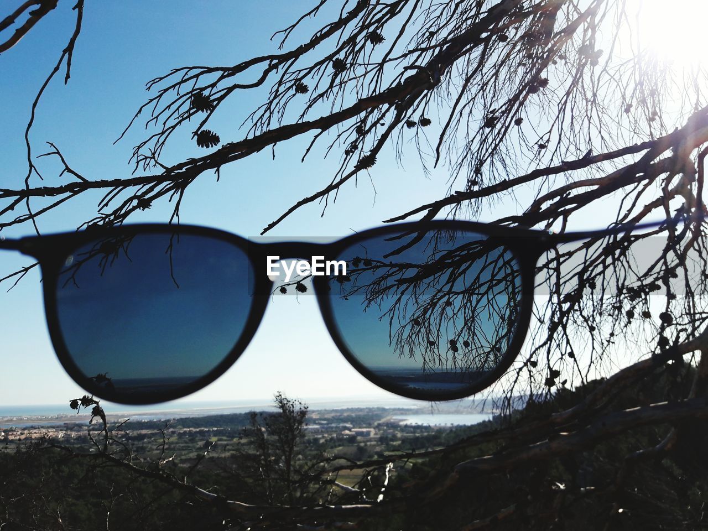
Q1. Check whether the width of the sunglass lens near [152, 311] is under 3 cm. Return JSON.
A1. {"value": false}

